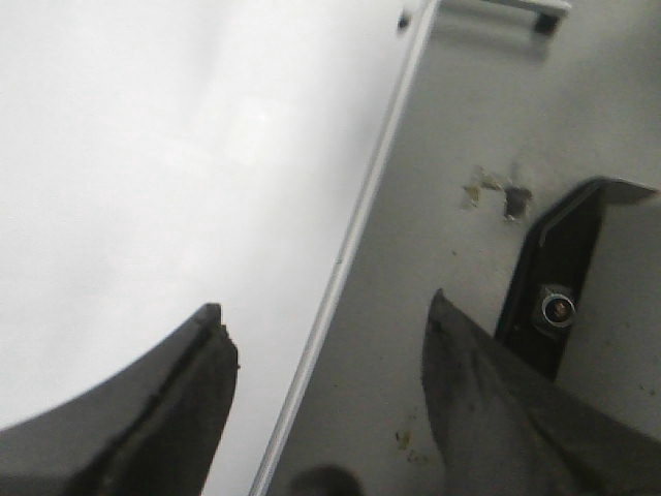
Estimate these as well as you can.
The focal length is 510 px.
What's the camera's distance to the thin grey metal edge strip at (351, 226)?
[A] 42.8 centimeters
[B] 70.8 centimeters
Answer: A
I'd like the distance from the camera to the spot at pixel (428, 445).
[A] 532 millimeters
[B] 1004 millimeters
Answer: B
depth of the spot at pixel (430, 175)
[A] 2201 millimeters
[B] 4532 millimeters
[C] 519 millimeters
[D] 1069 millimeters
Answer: D
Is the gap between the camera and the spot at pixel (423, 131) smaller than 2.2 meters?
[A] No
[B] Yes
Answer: B
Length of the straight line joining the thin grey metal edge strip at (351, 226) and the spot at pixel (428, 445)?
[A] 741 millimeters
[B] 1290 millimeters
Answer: A
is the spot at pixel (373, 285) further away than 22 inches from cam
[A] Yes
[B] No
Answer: A
